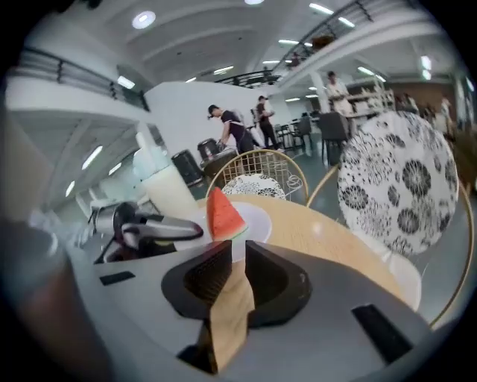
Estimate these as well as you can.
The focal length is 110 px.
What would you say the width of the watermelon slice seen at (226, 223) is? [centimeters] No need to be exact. 4
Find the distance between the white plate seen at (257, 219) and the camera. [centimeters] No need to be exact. 17
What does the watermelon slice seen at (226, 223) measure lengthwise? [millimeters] 63
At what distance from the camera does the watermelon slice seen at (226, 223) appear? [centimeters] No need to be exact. 15
